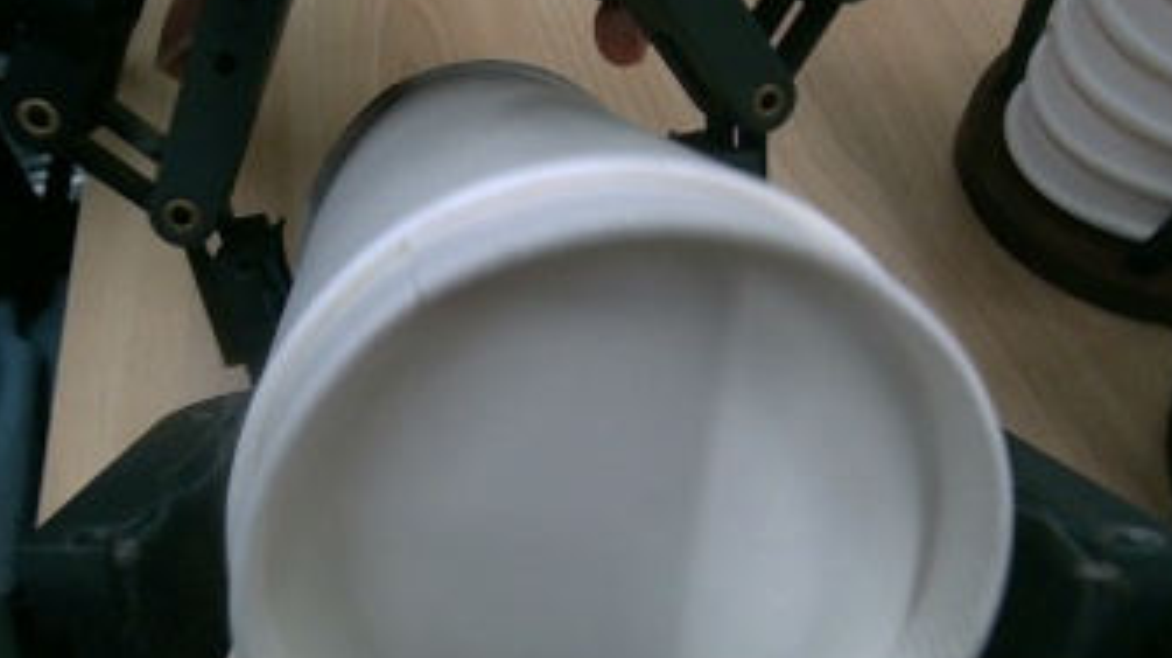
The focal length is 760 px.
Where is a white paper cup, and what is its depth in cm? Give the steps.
Location: (620, 495)
Edges: (243, 437), (998, 437)
Span in the image = 998 − 243 = 755 px
Physical span ≈ 5.8 cm
Depth = focal length × physical span / span in the image = 760 × 5.8 / 755 = 5.8 cm
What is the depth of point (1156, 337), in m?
0.187
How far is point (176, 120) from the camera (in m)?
0.113
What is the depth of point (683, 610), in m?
0.064
